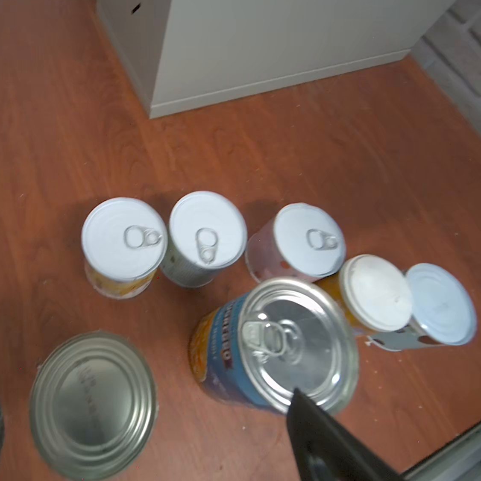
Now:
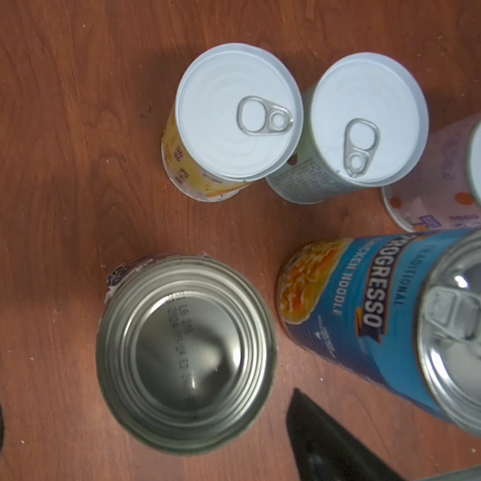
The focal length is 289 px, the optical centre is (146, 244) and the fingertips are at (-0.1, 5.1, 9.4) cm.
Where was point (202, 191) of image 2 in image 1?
[115, 291]
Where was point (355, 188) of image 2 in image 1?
[213, 270]
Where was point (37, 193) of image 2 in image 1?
out of view
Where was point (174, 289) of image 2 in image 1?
[79, 356]
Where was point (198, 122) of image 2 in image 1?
[100, 247]
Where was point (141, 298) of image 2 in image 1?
[57, 368]
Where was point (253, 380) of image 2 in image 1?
[144, 411]
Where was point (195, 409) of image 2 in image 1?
[104, 442]
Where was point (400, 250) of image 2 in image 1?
[233, 305]
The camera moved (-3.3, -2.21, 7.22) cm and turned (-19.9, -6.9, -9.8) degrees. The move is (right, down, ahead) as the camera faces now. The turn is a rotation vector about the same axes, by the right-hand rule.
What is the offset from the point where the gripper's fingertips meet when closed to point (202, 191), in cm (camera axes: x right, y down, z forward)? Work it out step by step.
Match in image 1: (115, 291)
Lens distortion: small
With the camera's turn undone = (115, 291) rotated by (19.9, 6.9, 9.8) degrees = (151, 187)
Disparity in x = 151 - 202 = -51 px
Pixels from centre = 151 - 146 = 5 px
Depth = (focal length * move right - pixels from centre * move ahead) / disparity = (289 * (-3.3) - 5 * 7.22) / (-51) = (-953.7 - 36.1) / (-51) = -989.8 / (-51) = 19.4 cm
Right of the camera ~ 3.8 cm
Down from the camera ~ -3.4 cm
From the fingertips = (right, down, depth) - fingertips = (3.8, -3.4, 19.4) - (-0.1, 5.1, 9.4) = (3.9, -8.5, 10.0) cm
If I closed now, would that point be between the fingertips? no
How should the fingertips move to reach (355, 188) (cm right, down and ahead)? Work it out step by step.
Match in image 1: (213, 270)
Lens distortion: small
With the camera's turn undone = (213, 270) rotated by (19.9, 6.9, 9.8) degrees = (256, 182)
Disparity in x = 256 - 355 = -99 px
Pixels from centre = 256 - 146 = 110 px
Depth = (focal length * move right - pixels from centre * move ahead) / disparity = (289 * (-3.3) - 110 * 7.22) / (-99) = (-953.7 - 794.2) / (-99) = -1747.9 / (-99) = 17.7 cm
Right of the camera ~ 12.9 cm
Down from the camera ~ -3.3 cm
From the fingertips = (right, down, depth) - fingertips = (12.9, -3.3, 17.7) - (-0.1, 5.1, 9.4) = (13.0, -8.4, 8.3) cm
If I closed now, would that point be between the fingertips? no
